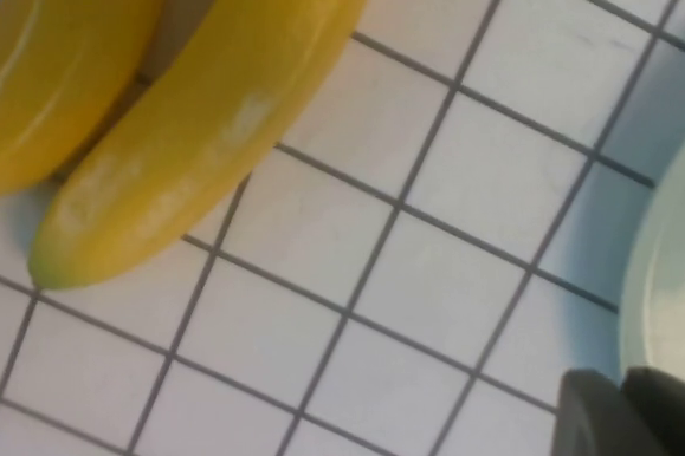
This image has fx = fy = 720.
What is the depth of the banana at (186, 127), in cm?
20.8
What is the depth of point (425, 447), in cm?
26.7
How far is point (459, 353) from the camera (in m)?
0.259
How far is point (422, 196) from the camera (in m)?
0.252
